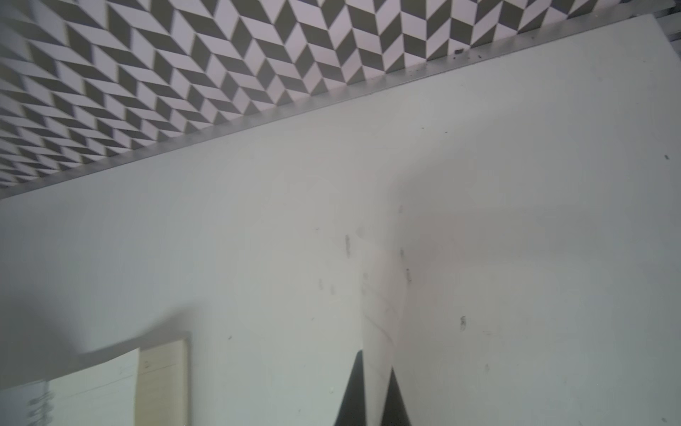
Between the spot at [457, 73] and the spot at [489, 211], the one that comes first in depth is the spot at [489, 211].
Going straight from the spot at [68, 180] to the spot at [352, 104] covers 0.461 m.
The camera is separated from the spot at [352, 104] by 0.288 m.
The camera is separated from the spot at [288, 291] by 0.224 m.
